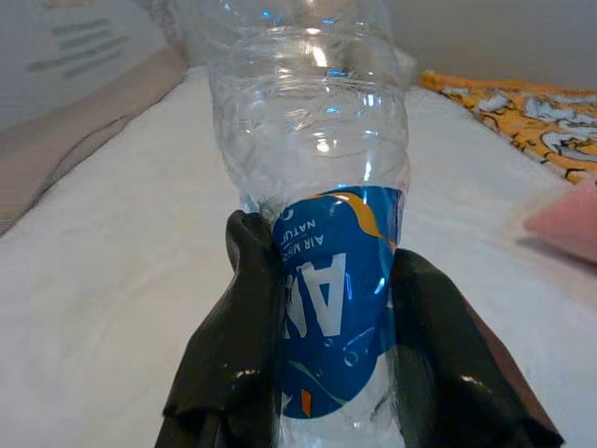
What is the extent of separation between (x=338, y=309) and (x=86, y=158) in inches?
22.97

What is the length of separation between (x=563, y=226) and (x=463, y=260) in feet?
0.357

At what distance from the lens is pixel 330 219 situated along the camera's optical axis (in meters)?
0.080

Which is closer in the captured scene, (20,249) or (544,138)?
(20,249)

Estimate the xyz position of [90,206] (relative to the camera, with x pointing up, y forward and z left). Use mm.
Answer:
(20, 436, 243)

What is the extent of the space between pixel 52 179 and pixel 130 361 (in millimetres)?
321

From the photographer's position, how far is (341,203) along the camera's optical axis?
8.1 cm

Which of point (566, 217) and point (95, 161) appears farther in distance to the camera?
point (95, 161)

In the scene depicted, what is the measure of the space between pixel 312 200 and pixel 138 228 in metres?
0.366

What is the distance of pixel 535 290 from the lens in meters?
0.363

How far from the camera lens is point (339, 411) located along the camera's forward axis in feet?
0.246

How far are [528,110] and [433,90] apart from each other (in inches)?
11.84

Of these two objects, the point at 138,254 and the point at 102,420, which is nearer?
the point at 102,420

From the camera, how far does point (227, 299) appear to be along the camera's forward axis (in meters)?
0.070

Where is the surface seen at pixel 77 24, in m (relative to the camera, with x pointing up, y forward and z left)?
(0.328, 0.621, 0.367)

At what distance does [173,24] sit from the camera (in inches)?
42.19

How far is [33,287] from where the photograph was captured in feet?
1.026

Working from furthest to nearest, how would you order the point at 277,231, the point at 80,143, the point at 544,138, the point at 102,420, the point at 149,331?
the point at 544,138
the point at 80,143
the point at 149,331
the point at 102,420
the point at 277,231

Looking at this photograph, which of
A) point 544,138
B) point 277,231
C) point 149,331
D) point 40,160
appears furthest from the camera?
point 544,138

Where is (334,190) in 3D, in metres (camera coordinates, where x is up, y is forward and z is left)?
(0.007, 0.083, -0.007)

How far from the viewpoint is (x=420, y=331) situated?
6.7 centimetres

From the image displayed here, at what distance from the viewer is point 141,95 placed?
800 mm

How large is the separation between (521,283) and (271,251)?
36.6 cm
